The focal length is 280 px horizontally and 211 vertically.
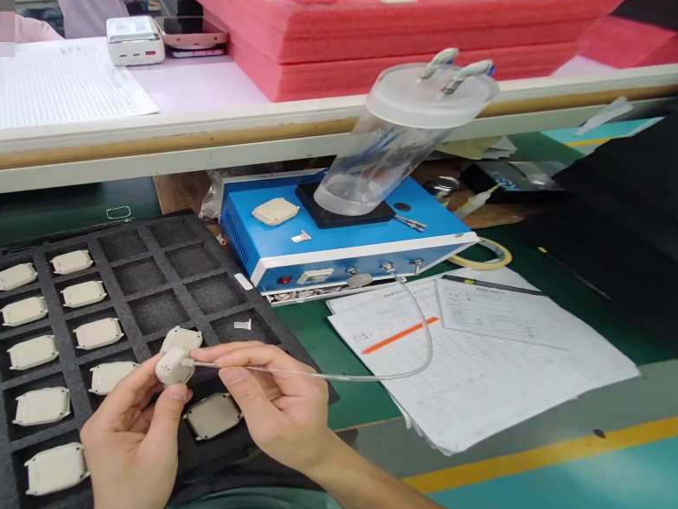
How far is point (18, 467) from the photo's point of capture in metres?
0.131

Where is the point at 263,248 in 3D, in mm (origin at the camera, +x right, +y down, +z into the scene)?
(-75, -9, 314)

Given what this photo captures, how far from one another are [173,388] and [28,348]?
18.0 cm

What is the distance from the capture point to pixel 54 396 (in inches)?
6.79

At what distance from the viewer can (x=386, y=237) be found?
38.0 centimetres

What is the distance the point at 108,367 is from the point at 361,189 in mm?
361

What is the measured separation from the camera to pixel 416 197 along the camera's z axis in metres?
0.447

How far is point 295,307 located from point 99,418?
0.295 m

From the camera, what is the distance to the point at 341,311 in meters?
0.430

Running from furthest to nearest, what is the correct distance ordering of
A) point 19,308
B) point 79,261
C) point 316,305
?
point 316,305 → point 79,261 → point 19,308

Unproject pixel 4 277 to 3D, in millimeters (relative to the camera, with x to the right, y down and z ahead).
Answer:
(-383, 32, 211)

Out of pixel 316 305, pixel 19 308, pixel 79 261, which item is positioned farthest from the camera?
pixel 316 305

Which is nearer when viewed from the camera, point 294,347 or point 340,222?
point 294,347

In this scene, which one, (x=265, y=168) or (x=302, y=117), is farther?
(x=265, y=168)

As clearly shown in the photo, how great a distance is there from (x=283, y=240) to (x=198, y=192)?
0.280 m

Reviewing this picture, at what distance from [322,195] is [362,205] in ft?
0.149

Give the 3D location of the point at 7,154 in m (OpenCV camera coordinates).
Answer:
(-0.256, -0.118, 0.152)

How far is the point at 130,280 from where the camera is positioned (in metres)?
0.291

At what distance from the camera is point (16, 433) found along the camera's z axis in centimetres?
14.5

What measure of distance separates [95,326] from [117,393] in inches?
4.89

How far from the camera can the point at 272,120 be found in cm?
27.5

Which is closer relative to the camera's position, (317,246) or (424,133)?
(424,133)

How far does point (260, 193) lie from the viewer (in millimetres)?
367
